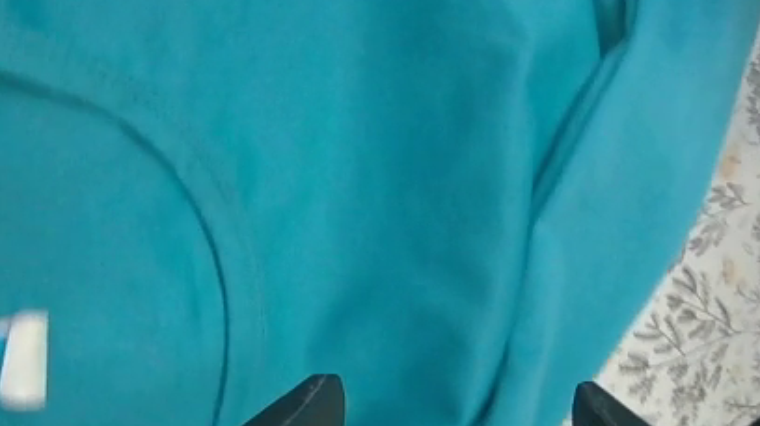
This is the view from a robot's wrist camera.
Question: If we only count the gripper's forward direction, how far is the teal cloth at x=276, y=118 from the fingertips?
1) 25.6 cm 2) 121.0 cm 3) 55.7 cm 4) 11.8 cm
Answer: 4) 11.8 cm

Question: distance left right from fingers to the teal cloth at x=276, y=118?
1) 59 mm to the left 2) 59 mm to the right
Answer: 1) 59 mm to the left

